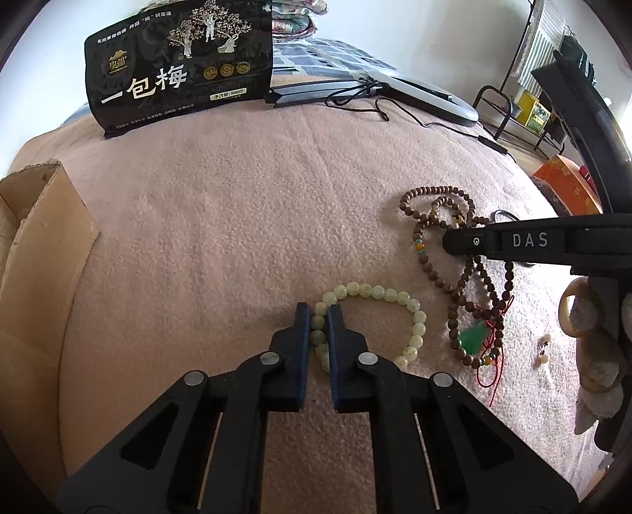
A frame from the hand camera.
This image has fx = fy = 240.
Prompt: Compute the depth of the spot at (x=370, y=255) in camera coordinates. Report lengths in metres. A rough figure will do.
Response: Approx. 0.15 m

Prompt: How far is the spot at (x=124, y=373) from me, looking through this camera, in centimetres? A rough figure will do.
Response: Approx. 8 cm

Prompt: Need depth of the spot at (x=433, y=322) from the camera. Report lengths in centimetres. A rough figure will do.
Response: Approx. 13 cm

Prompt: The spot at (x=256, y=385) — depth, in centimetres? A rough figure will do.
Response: Approx. 6 cm

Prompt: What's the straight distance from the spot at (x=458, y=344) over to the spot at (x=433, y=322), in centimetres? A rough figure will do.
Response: Approx. 2 cm

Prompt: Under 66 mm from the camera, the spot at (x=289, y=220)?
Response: No

